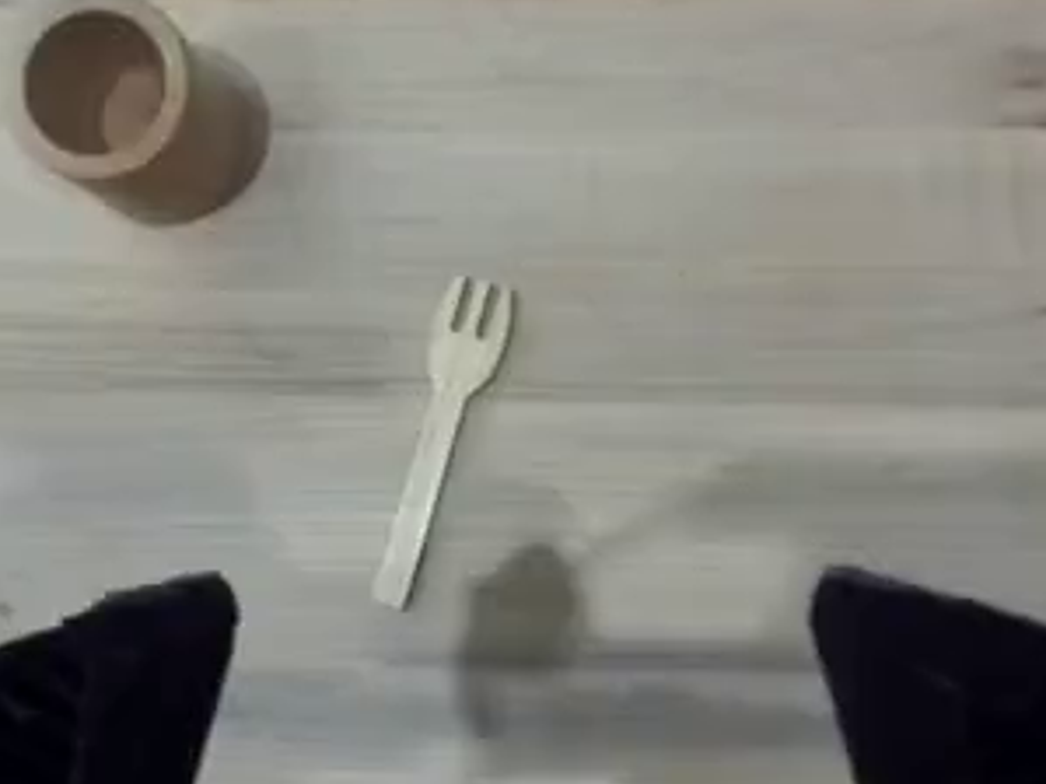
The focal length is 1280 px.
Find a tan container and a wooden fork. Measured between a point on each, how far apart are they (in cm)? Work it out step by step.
Tan container: at (127, 99), depth ≈ 41.9 cm
Wooden fork: at (439, 442), depth ≈ 42.3 cm
Offset across the image ≈ 15.2 cm
Depth offset = 42.3 - 41.9 = 0.4 cm
Straight-line distance = √(offset across the image² + depth offset²) = √(15.2² + 0.4²) = 15.2 cm
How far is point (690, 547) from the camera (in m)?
0.418
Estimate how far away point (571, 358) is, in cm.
42.3
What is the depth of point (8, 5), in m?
0.444
